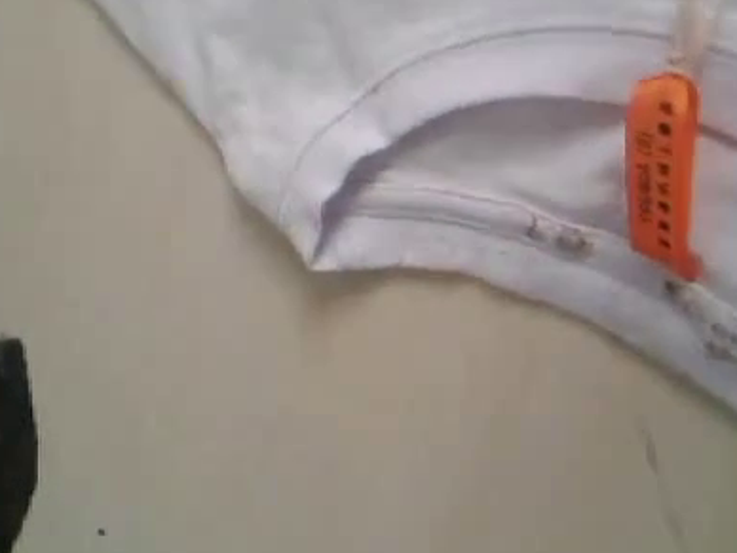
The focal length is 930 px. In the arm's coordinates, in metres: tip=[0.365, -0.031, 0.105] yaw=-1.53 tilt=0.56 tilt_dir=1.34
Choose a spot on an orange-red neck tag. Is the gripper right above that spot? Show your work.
Orange-red neck tag: at (663, 173)
Going straight down, the gripper lands at: (664, 203)
Gap right in the image ≈ -0.001 m
Gap up in the image ≈ 0.008 m
Image right, in the arm's axes = (cos(yaw), sin(yaw)) = (cos(-1.53), sin(-1.53)) = (0.041, -0.999)
Image up, in the arm's axes = (-sin(yaw), cos(yaw)) = (0.999, 0.041)
Move = gap right * image right + gap up * image up = -0.001 * (0.041, -0.999) + 0.008 * (0.999, 0.041) = (0.008, 0.001) m
Target = tip + move = (0.365, -0.031) + (0.008, 0.001) = (0.373, -0.030) m
Length of the move = sqrt(0.008^2 + 0.001^2) = 0.008 m
Lined up (within 0.02 m)? 0.008 < 0.02, so yes
